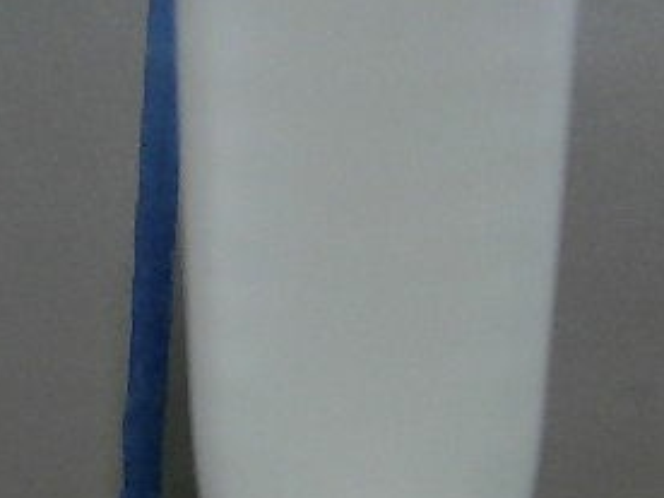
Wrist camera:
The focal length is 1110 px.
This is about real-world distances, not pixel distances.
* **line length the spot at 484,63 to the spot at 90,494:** 0.17 m
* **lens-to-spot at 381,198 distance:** 0.13 m
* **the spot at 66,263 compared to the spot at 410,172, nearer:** The spot at 410,172
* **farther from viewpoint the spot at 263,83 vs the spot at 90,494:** The spot at 90,494
